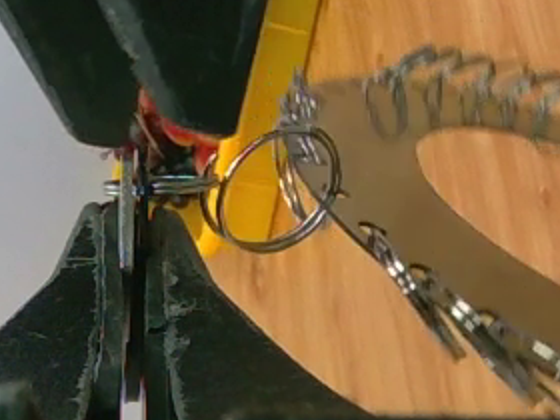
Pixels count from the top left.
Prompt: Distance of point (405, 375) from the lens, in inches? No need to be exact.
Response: About 21in.

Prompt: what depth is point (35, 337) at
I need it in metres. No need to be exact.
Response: About 0.09m.

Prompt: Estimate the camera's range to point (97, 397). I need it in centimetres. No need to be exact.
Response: About 7cm.

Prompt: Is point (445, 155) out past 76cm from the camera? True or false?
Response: False.

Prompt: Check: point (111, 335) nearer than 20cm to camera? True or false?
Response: True.

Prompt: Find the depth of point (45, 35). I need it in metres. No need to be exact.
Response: About 0.16m.

